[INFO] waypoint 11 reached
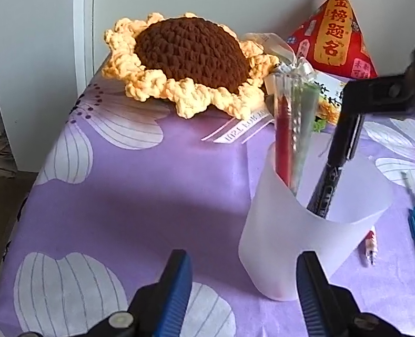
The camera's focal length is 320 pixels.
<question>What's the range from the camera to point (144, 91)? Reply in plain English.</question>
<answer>Depth: 289 millimeters.</answer>
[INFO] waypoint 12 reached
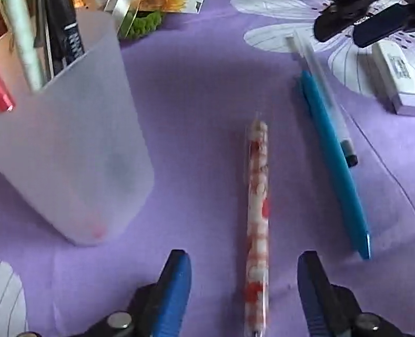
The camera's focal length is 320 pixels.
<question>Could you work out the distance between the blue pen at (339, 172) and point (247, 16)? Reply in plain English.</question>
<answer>It's about 197 millimeters.</answer>
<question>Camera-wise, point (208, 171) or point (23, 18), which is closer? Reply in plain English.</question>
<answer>Point (23, 18) is nearer the lens.</answer>
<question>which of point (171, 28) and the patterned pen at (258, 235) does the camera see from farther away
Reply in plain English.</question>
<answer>I think point (171, 28).</answer>
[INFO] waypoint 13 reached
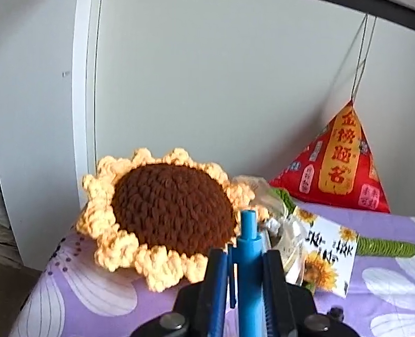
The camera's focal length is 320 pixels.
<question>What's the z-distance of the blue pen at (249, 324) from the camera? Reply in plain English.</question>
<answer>About 112 millimeters.</answer>
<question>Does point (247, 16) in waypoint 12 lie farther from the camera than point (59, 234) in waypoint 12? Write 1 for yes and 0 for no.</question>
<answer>1</answer>
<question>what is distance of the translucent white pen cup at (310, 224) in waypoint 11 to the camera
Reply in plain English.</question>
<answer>149 millimeters from the camera.</answer>
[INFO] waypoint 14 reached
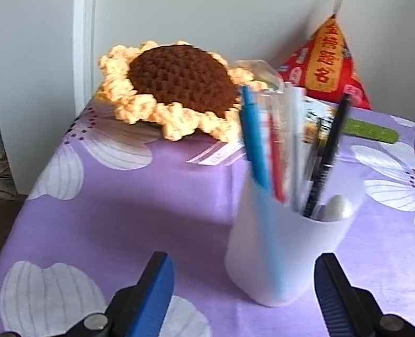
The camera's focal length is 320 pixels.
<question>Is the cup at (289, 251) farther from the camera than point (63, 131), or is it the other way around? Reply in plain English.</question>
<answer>Point (63, 131), it's more distant.</answer>
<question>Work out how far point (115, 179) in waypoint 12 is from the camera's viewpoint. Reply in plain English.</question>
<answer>138 millimeters, roughly.</answer>
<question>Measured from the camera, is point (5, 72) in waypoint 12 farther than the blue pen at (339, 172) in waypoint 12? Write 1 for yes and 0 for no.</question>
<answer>0</answer>
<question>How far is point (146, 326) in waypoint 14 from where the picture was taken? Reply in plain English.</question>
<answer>It's about 86 millimeters away.</answer>
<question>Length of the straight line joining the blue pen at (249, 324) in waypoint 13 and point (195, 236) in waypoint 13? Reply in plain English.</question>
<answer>Approximately 190 millimeters.</answer>
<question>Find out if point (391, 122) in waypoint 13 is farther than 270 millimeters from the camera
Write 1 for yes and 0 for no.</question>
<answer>1</answer>
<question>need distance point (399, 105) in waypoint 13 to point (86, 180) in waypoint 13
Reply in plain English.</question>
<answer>Roughly 598 millimeters in a straight line.</answer>
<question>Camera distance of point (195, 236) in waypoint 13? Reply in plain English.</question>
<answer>The camera is 300 millimeters from point (195, 236) in waypoint 13.</answer>
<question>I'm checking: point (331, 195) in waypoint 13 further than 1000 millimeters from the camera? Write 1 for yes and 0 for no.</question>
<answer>0</answer>
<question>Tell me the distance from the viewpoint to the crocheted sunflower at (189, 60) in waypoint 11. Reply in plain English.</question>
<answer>I'd estimate 312 millimeters.</answer>
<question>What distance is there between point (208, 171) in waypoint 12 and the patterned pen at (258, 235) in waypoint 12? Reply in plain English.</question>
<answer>They're about 49 millimeters apart.</answer>
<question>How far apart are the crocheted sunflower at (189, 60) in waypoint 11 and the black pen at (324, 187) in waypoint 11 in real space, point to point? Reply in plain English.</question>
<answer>My estimate is 199 millimeters.</answer>
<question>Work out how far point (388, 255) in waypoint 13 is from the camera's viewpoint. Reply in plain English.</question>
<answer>About 370 millimeters from the camera.</answer>
